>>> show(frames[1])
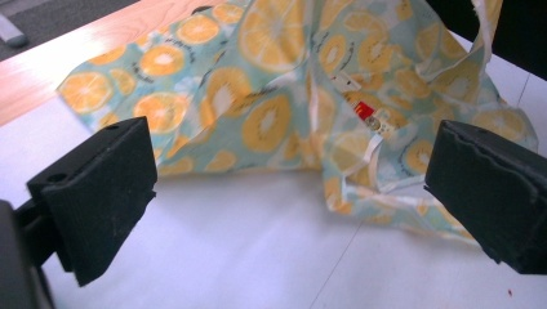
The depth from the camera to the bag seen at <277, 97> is 19.5 cm.
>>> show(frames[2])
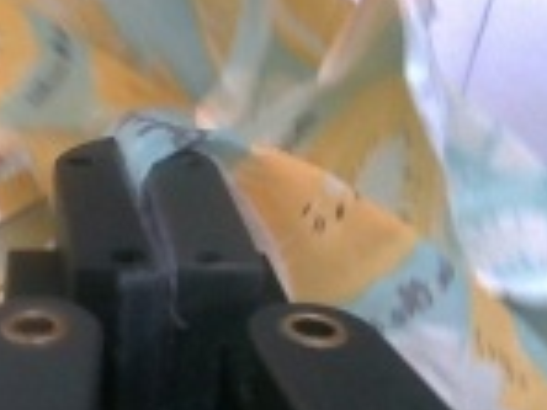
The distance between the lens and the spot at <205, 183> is 11.5 cm.
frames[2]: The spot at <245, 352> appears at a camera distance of 8.3 cm.
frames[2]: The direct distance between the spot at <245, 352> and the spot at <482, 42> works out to 37.5 cm.
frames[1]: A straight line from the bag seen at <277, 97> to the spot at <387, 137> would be 15.8 cm long.
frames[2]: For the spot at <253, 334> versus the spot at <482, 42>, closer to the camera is the spot at <253, 334>.
